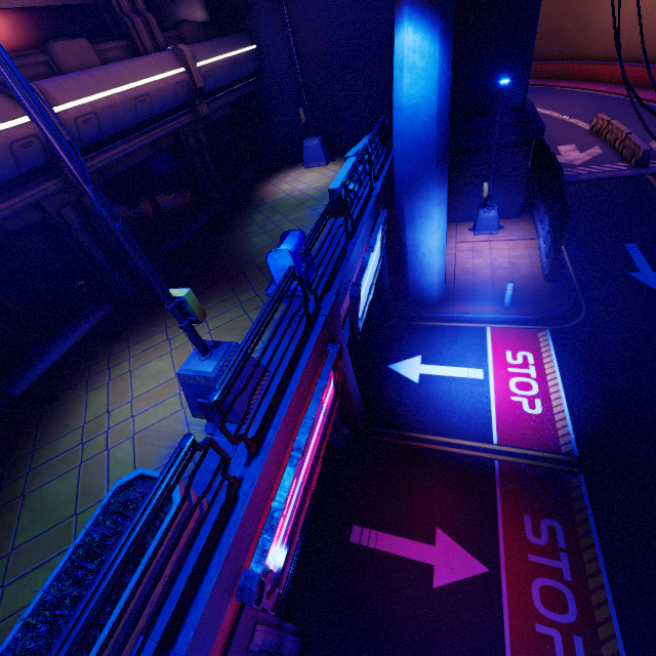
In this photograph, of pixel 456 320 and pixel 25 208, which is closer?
pixel 25 208

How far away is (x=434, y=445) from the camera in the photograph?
887 cm

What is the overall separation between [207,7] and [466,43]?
9513 mm

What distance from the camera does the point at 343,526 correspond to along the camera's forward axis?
794 cm

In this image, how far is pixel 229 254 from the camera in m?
9.73

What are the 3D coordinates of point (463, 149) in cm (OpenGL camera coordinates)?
(577, 760, -1393)

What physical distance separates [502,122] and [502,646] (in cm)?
1633

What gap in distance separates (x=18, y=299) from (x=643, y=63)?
4009 centimetres

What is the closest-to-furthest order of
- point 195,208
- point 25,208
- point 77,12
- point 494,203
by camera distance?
1. point 25,208
2. point 77,12
3. point 195,208
4. point 494,203

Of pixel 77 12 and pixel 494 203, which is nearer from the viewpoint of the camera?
pixel 77 12

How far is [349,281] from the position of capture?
745 cm

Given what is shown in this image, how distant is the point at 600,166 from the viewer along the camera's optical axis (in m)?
17.8

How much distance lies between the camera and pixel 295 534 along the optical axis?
5.04 m

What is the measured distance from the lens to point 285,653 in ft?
19.5

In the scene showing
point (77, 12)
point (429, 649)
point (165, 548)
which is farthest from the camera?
point (77, 12)

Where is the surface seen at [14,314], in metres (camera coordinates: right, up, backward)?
(-6.67, 0.29, -6.98)

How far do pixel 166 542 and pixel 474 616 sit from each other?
247 inches

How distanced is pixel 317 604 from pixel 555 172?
634 inches

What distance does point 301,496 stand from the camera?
524 centimetres

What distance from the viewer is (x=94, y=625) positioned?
2500 millimetres

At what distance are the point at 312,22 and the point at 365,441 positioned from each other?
1441 centimetres

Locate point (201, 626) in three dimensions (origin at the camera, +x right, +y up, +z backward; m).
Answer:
(-1.27, -2.99, -3.29)

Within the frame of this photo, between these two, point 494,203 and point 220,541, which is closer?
point 220,541
